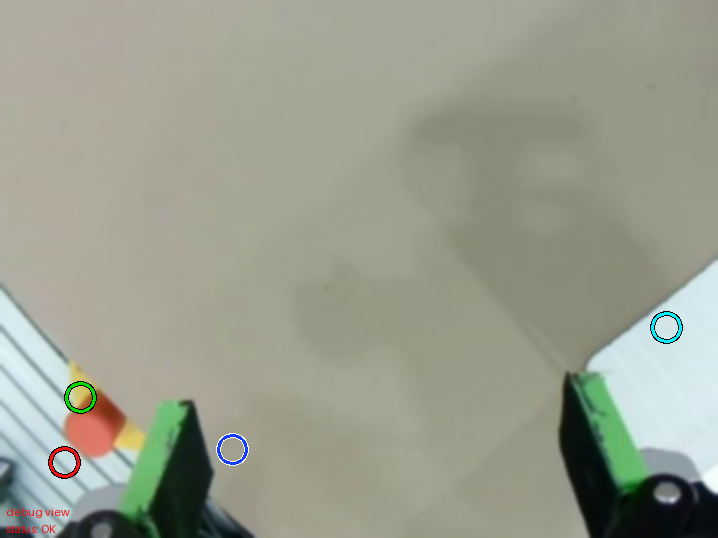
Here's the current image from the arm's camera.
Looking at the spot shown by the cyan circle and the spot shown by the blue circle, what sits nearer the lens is the spot shown by the cyan circle.
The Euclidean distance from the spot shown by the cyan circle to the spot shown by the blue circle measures 24.5cm.
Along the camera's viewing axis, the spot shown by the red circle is 54.6cm out.
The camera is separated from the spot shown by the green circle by 46.2cm.
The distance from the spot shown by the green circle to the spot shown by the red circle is 12.9cm.
